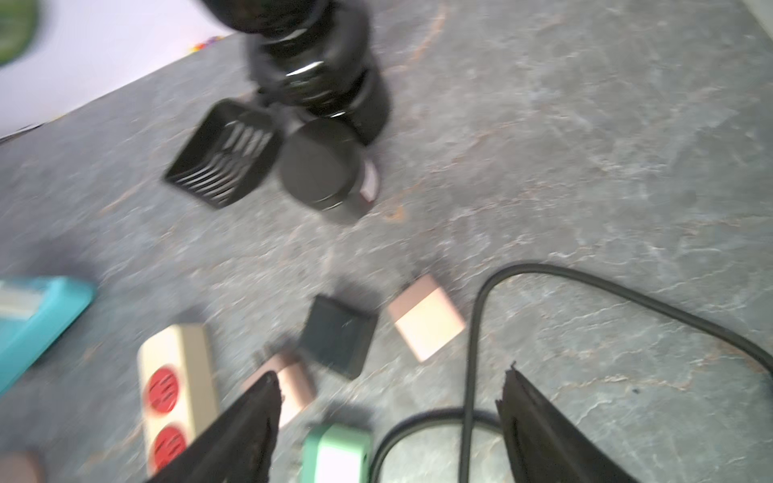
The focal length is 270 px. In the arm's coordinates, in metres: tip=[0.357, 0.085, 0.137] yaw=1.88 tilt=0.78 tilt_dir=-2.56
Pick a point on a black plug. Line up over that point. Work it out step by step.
Black plug: at (336, 334)
Going straight down, the gripper lands at: (427, 354)
Error right in the picture ≈ -0.070 m
Error up in the picture ≈ 0.011 m
Picture right, in the arm's axes = (cos(yaw), sin(yaw)) = (cos(1.88), sin(1.88)) = (-0.304, 0.953)
Picture up, in the arm's axes = (-sin(yaw), cos(yaw)) = (-0.953, -0.304)
Move = error right * picture right + error up * picture up = -0.070 * (-0.304, 0.953) + 0.011 * (-0.953, -0.304) = (0.011, -0.070) m
New position = tip + move = (0.357, 0.085) + (0.011, -0.070) = (0.368, 0.015) m
Length of the move = sqrt(0.011^2 + (-0.070)^2) = 0.071 m
Already lined up (within 0.02 m)? 0.071 >= 0.02, so no
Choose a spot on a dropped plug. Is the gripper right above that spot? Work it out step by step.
Dropped plug: at (425, 318)
Going straight down, the gripper lands at: (427, 354)
Error right in the picture ≈ 0.000 m
Error up in the picture ≈ 0.023 m
Picture right, in the arm's axes = (cos(yaw), sin(yaw)) = (cos(1.88), sin(1.88)) = (-0.304, 0.953)
Picture up, in the arm's axes = (-sin(yaw), cos(yaw)) = (-0.953, -0.304)
Move = error right * picture right + error up * picture up = 0.000 * (-0.304, 0.953) + 0.023 * (-0.953, -0.304) = (-0.022, -0.007) m
New position = tip + move = (0.357, 0.085) + (-0.022, -0.007) = (0.335, 0.078) m
Length of the move = sqrt((-0.022)^2 + (-0.007)^2) = 0.023 m
Lined up (within 0.02 m)? 0.023 >= 0.02, so no
